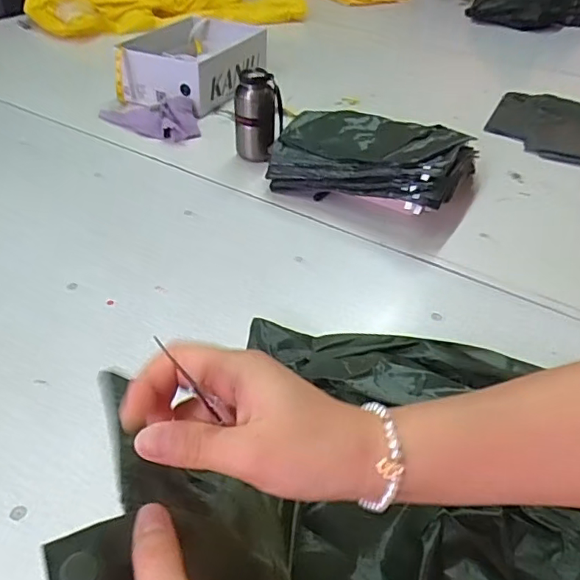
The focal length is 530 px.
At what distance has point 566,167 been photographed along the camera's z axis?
1075mm

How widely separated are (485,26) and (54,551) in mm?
2223

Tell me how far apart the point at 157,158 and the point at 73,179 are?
0.161m

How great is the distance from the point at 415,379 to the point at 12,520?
40.7cm

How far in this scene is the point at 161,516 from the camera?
0.244 m

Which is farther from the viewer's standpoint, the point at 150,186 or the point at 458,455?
the point at 150,186

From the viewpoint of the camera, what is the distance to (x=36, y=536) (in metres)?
0.477

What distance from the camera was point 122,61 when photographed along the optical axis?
45.44 inches

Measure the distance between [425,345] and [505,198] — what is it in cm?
46.9

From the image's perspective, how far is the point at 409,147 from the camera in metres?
0.923

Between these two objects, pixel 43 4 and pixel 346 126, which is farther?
pixel 43 4

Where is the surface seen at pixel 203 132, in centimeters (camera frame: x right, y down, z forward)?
(-18.3, -33.4, 112.2)

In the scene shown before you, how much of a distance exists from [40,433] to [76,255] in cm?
29.8

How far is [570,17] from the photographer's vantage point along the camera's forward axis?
2.055 metres

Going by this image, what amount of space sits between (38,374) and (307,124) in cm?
66.9

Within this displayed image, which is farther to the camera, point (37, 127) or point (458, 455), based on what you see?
point (37, 127)

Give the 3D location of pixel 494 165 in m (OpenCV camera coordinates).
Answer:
(0.393, -0.239, 1.017)

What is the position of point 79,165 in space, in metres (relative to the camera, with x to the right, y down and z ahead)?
(-0.406, -0.239, 1.021)

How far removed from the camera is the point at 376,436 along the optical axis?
248mm

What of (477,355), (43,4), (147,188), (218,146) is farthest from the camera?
(43,4)

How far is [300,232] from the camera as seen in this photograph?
33.23 inches

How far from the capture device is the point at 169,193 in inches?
36.96

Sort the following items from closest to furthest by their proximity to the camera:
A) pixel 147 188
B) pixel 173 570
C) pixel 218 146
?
pixel 173 570, pixel 147 188, pixel 218 146
